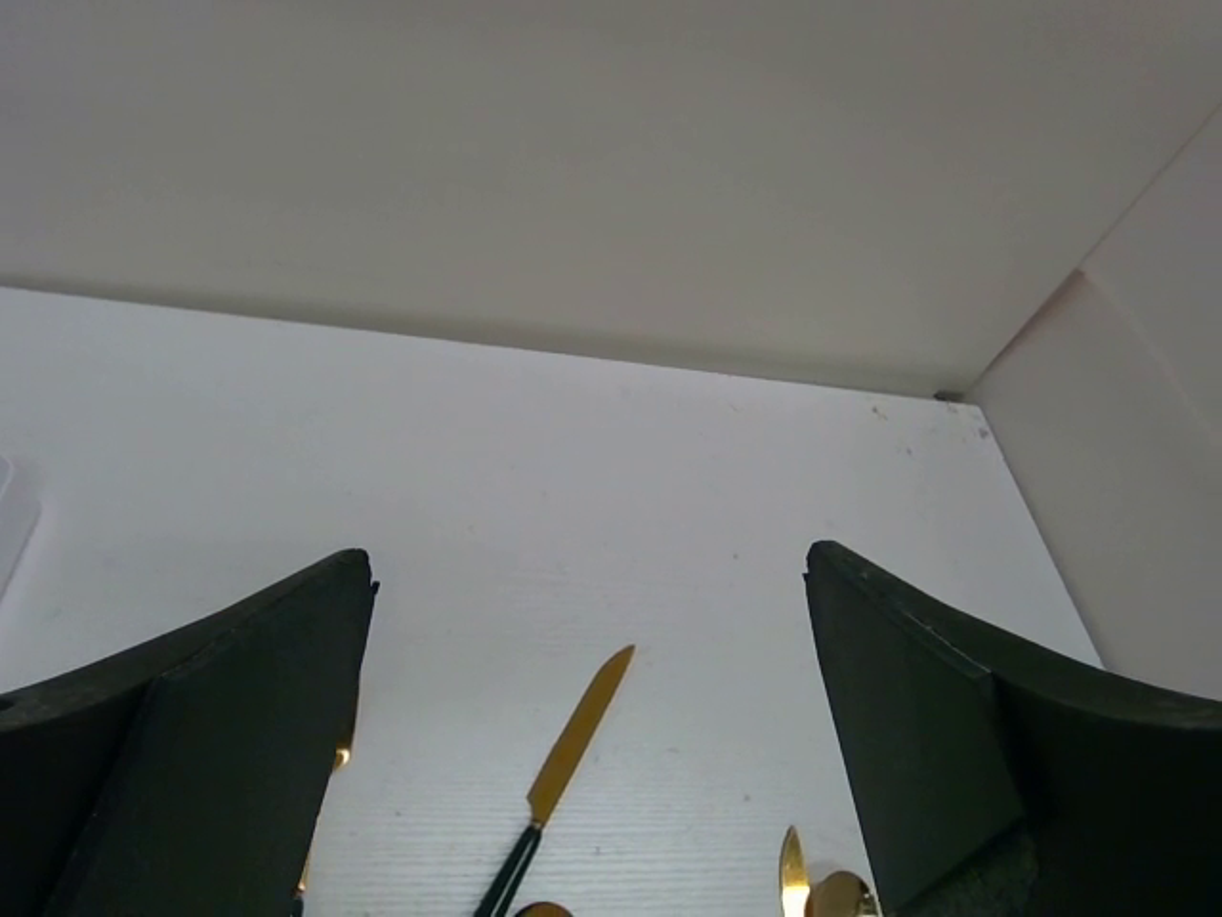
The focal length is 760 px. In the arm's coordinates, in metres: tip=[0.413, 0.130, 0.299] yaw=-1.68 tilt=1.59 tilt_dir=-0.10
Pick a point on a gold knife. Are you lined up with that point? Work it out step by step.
Gold knife: pixel (587, 726)
Spot straight below the gripper: (479, 881)
Gap right in the image ≈ 0.049 m
Gap up in the image ≈ 0.077 m
Image right, in the arm's axes = (cos(yaw), sin(yaw)) = (cos(-1.68), sin(-1.68)) = (-0.109, -0.994)
Image up, in the arm's axes = (-sin(yaw), cos(yaw)) = (0.994, -0.109)
Move = gap right * image right + gap up * image up = 0.049 * (-0.109, -0.994) + 0.077 * (0.994, -0.109) = (0.071, -0.057) m
Goal = tip + move = (0.413, 0.130) + (0.071, -0.057) = (0.484, 0.073) m
Length of the move = sqrt(0.071^2 + (-0.057)^2) = 0.091 m
Lined up (within 0.02 m)? 0.091 >= 0.02, so no
